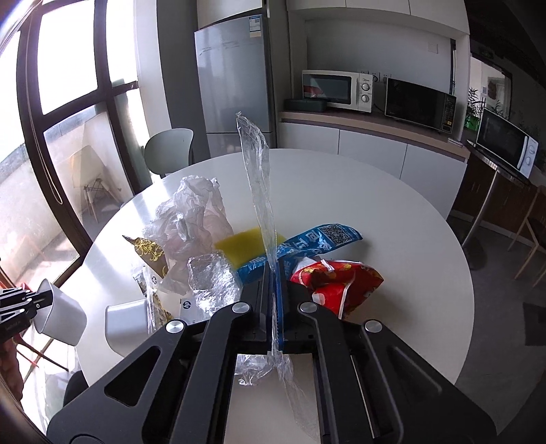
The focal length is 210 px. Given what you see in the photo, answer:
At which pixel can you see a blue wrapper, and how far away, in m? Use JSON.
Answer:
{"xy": [314, 244], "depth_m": 0.273}

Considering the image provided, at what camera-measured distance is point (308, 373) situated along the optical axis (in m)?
0.168

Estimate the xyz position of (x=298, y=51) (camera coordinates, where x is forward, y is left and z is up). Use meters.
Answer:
(1.122, -0.184, 1.141)

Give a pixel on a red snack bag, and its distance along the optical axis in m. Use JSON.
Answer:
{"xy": [336, 282], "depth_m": 0.194}

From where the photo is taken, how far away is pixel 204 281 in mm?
197

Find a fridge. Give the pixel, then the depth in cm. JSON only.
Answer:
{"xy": [235, 85], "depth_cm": 105.8}

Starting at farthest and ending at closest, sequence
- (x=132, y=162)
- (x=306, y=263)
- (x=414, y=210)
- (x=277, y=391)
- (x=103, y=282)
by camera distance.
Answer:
(x=132, y=162) > (x=414, y=210) > (x=103, y=282) > (x=306, y=263) > (x=277, y=391)

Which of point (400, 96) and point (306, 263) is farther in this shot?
point (400, 96)

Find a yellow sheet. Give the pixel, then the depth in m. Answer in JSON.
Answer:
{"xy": [247, 248], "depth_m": 0.271}

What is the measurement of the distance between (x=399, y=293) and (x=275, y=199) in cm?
29.0

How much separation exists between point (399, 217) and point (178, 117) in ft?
4.772

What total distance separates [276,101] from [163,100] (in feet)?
2.584

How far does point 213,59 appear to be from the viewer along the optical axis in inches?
38.61

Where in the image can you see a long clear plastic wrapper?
(259, 184)

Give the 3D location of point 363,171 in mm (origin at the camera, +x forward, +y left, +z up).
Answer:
(510, -243, 116)

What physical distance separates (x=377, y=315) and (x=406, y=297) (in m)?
0.054

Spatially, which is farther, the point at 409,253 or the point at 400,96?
the point at 400,96

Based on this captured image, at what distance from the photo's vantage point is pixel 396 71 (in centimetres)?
102.7

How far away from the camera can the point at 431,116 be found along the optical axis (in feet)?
2.691

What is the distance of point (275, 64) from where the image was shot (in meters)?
0.995

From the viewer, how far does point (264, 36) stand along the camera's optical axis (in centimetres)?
82.9

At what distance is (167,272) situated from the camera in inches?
7.99
